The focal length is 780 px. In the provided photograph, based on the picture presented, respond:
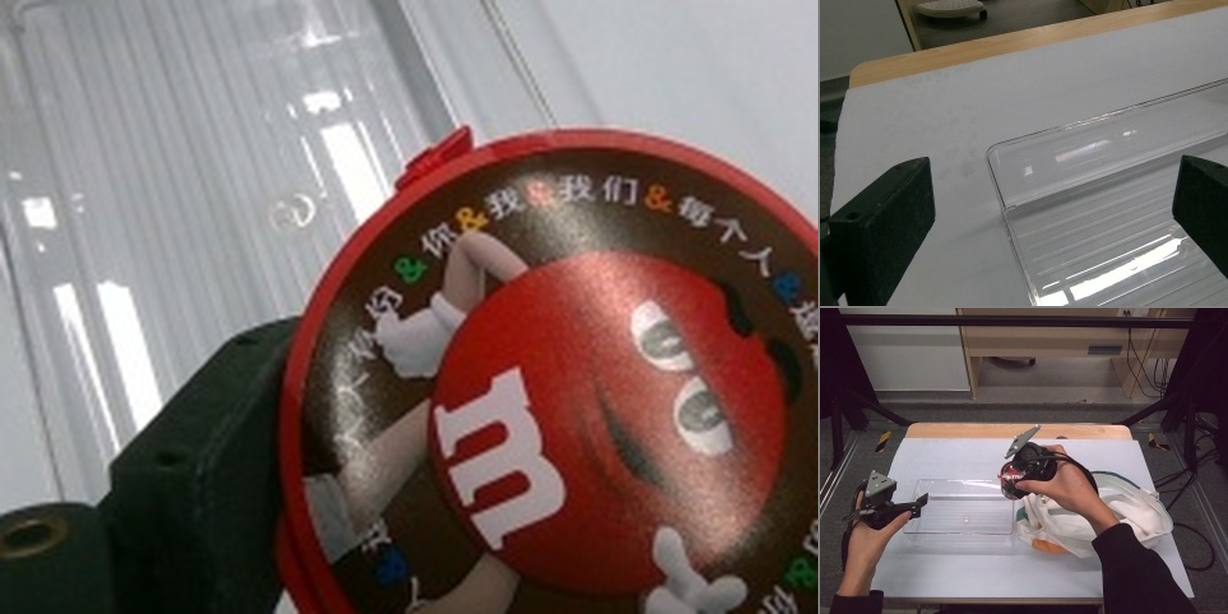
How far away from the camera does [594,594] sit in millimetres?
77

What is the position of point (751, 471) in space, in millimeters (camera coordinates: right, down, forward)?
(36, 17, 77)

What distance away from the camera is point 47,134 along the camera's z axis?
0.31 m

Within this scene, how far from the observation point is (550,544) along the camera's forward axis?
0.257 ft

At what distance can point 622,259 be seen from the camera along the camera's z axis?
0.08 m

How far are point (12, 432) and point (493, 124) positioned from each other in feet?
0.68

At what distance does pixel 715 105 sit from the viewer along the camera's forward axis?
1.074 ft

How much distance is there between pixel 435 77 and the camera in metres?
0.33

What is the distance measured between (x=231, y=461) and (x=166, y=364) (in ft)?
0.71

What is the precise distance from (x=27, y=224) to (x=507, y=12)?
21.0cm

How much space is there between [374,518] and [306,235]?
226mm

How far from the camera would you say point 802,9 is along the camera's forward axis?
350 millimetres

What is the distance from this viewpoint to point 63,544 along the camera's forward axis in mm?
66

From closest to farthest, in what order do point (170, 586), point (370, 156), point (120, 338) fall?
point (170, 586) < point (120, 338) < point (370, 156)

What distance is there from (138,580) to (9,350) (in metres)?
0.24

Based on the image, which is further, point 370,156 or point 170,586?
point 370,156

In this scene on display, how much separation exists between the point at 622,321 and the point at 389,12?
0.29 metres

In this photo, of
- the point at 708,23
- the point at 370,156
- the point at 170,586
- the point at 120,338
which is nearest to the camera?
the point at 170,586

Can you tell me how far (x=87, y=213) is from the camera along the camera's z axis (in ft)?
0.98

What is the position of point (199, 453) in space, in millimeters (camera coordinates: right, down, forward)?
(-18, 13, 69)

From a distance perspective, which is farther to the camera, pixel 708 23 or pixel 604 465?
pixel 708 23

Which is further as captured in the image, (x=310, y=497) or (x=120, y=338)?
(x=120, y=338)

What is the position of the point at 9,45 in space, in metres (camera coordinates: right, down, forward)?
(-0.154, -0.102, 0.325)
